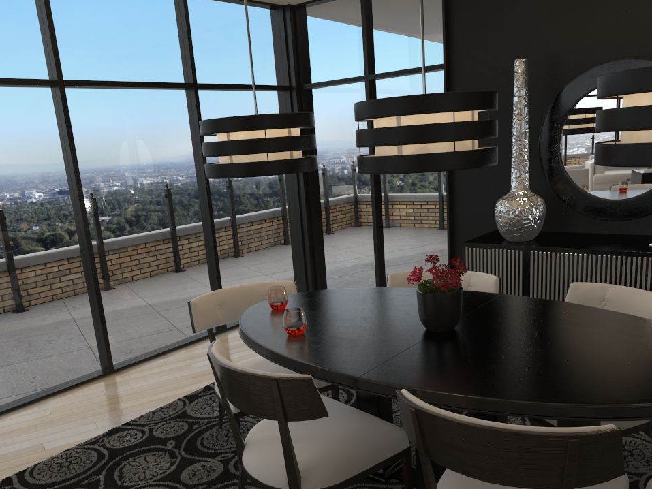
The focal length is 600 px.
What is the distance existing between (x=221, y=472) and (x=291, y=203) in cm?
334

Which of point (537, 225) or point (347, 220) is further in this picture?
point (347, 220)

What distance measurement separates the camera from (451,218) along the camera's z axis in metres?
5.01

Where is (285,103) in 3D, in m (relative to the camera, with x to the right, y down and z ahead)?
(-0.37, -1.30, 5.72)

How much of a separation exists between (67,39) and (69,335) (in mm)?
1982

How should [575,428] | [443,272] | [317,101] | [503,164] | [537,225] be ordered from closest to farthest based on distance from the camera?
1. [575,428]
2. [443,272]
3. [537,225]
4. [503,164]
5. [317,101]

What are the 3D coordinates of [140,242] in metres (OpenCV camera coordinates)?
(-1.41, -0.02, 4.57)

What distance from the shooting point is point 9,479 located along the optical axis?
2.95 metres

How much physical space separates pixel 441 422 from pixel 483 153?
1.00 meters

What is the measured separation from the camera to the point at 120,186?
175 inches

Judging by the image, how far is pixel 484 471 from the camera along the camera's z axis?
5.22 feet

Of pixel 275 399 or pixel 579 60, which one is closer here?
pixel 275 399

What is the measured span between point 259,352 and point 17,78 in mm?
2586

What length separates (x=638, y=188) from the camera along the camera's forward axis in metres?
4.09

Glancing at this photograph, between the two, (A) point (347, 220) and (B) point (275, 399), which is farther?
(A) point (347, 220)

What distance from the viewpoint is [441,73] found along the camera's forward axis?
4.87 metres

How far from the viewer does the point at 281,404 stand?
6.56 ft

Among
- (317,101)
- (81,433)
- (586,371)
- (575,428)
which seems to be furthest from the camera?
(317,101)

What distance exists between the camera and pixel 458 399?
180 cm

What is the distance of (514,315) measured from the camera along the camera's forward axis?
2547 millimetres

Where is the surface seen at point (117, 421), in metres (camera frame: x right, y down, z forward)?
(-1.26, 1.07, 3.56)

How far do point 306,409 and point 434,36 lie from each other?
3.71 metres

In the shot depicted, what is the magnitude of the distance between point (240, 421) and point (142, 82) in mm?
2585
